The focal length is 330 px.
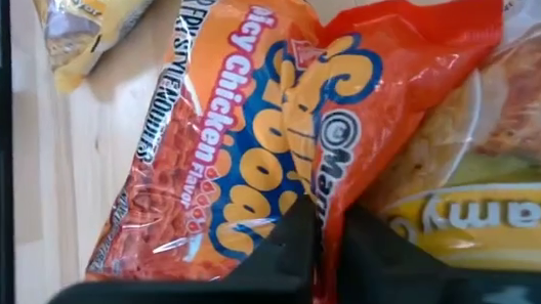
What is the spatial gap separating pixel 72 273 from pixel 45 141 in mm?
98

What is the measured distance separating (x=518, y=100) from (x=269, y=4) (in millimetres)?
74

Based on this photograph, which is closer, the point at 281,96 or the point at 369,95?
the point at 369,95

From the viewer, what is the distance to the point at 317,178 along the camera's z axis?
0.082 metres

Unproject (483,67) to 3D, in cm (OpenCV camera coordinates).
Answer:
(5.2, -2.1, 7.9)

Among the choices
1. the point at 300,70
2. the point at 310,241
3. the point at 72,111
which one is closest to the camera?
the point at 310,241

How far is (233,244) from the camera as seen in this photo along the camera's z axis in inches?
3.82

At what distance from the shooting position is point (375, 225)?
0.263 ft

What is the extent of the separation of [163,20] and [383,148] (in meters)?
0.153

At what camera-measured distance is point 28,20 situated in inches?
10.78

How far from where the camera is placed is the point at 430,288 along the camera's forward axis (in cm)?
4.5

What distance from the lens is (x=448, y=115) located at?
8.0cm

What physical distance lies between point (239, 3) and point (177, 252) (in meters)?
0.080

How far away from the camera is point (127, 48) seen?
0.197m

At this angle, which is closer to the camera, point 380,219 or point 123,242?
point 380,219

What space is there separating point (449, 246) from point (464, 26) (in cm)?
5.2

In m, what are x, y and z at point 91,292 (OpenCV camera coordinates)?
(-0.019, 0.015, 0.036)

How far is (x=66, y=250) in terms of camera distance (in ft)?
0.678

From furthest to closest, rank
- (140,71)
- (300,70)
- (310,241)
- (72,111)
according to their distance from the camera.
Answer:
(72,111)
(140,71)
(300,70)
(310,241)

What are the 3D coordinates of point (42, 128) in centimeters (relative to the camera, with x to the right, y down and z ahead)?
(-16.3, -1.7, 24.4)

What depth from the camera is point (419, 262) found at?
0.062 meters

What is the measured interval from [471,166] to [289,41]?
0.060 m
